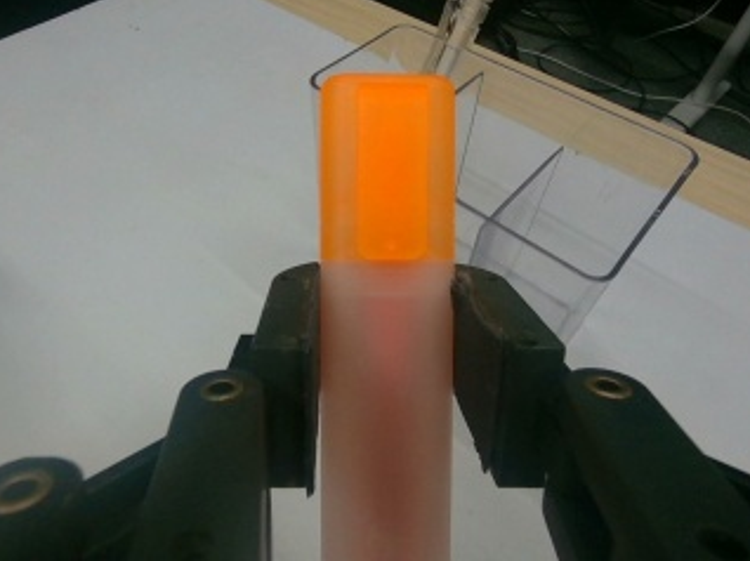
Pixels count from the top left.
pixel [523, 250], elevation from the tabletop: 8.4 cm
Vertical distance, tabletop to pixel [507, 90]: 9.1 cm
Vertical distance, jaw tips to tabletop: 11.6 cm
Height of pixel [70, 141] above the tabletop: 0.0 cm
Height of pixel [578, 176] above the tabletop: 7.2 cm
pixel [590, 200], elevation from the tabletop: 6.4 cm
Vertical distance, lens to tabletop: 21.1 cm
